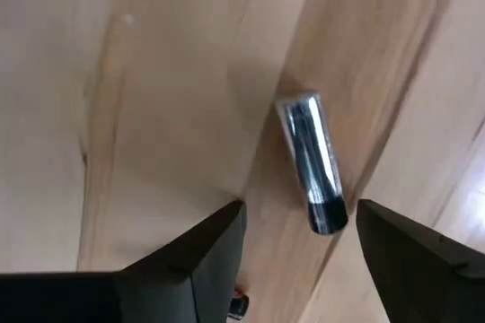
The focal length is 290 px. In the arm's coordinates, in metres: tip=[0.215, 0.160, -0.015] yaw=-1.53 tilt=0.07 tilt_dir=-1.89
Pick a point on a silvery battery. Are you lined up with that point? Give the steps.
Silvery battery: at (312, 175)
Where the gripper would land: (304, 212)
Error right in the image ~ 0.000 m
Error up in the image ~ 0.020 m
Image right, in the arm's axes = (cos(yaw), sin(yaw)) = (cos(-1.53), sin(-1.53)) = (0.041, -0.999)
Image up, in the arm's axes = (-sin(yaw), cos(yaw)) = (0.999, 0.041)
Move = error right * image right + error up * image up = 0.000 * (0.041, -0.999) + 0.020 * (0.999, 0.041) = (0.020, 0.001) m
Goal = tip + move = (0.215, 0.160) + (0.020, 0.001) = (0.235, 0.161) m
Length of the move = sqrt(0.020**2 + 0.001**2) = 0.02002 m
Lined up (within 0.02 m)? 0.02002 >= 0.02, so no
